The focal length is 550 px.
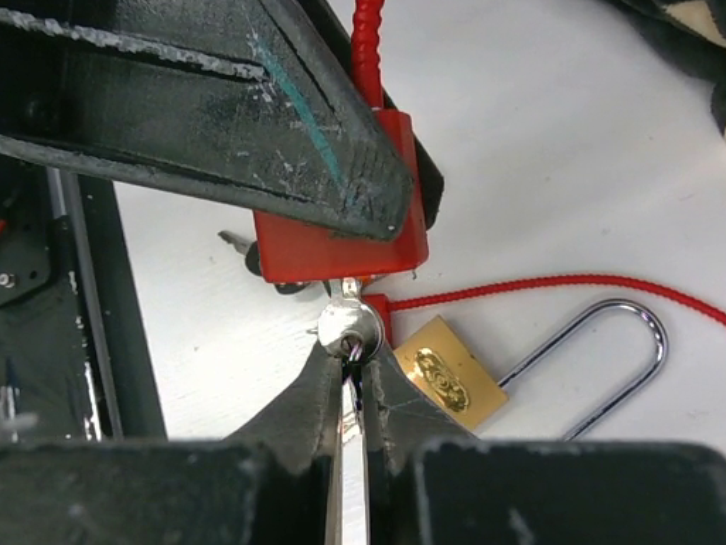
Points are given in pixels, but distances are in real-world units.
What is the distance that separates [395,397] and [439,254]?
225 millimetres

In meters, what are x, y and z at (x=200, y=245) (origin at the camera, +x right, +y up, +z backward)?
(-0.108, 0.018, -0.365)

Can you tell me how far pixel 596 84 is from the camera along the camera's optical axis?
1.037 feet

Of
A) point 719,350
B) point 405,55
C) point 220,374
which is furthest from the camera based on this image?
point 405,55

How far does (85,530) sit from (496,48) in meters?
0.359

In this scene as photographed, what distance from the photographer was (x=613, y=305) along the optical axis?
10.94 inches

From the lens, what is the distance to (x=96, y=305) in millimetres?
380

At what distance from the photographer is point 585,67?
0.321 m

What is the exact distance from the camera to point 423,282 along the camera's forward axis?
0.314 m

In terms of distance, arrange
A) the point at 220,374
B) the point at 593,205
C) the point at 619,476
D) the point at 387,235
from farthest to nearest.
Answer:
the point at 220,374, the point at 593,205, the point at 387,235, the point at 619,476

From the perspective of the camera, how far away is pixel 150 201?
387mm

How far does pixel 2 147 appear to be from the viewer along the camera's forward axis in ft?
0.326

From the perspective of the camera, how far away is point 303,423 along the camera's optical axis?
8.4 cm

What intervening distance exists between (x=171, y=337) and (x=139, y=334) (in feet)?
0.090

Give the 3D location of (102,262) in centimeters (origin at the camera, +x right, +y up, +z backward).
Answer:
(-18.5, 0.7, -39.0)

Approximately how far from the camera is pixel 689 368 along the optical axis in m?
0.264

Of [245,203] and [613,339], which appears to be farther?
[613,339]

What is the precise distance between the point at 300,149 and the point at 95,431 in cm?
32.1

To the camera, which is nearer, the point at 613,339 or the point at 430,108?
the point at 613,339

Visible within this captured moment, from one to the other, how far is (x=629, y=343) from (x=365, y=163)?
231 millimetres

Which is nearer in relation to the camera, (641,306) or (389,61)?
(641,306)

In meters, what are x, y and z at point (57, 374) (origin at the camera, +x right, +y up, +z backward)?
(-0.205, -0.068, -0.367)

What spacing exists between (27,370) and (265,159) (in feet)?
1.170
